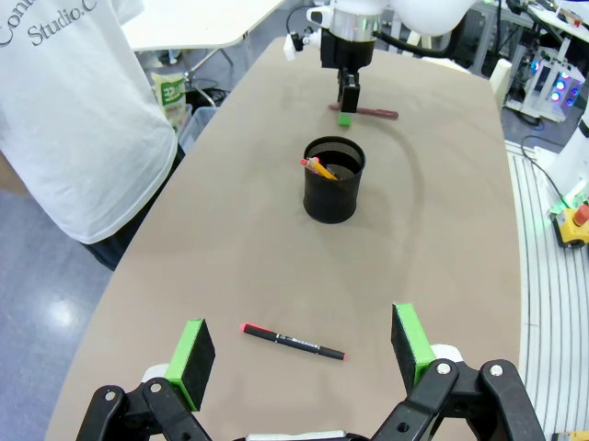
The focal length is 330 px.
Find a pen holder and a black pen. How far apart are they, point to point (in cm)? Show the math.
Pen holder: at (332, 184), depth ~ 42.3 cm
Black pen: at (294, 341), depth ~ 39.3 cm
Offset in the image plane ~ 20.1 cm
Depth offset = 42.3 - 39.3 = 3.0 cm
Distance = sqrt(offset in the image plane**2 + depth offset**2) = sqrt(20.1**2 + 3.0**2) = 20.3 cm
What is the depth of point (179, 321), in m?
0.42
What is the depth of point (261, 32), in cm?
279.0
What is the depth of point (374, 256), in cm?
46.5
